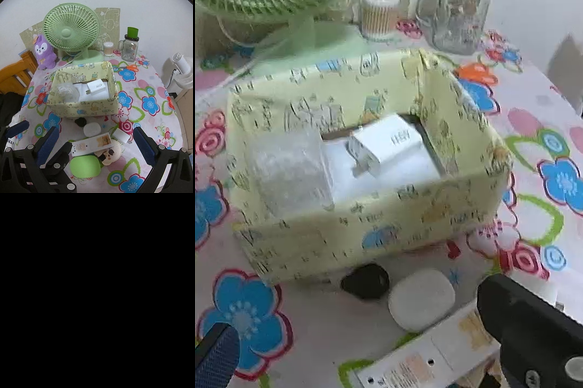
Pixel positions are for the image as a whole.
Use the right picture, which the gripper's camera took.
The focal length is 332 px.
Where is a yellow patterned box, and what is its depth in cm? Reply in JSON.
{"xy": [364, 234], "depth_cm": 22.9}
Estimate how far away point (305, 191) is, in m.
0.27
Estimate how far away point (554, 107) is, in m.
0.41
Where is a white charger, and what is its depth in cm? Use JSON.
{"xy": [392, 142], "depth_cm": 30.5}
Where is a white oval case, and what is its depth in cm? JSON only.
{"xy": [421, 299], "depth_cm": 25.5}
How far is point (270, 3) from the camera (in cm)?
25.1
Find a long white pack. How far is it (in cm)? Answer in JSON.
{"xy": [429, 365], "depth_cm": 22.3}
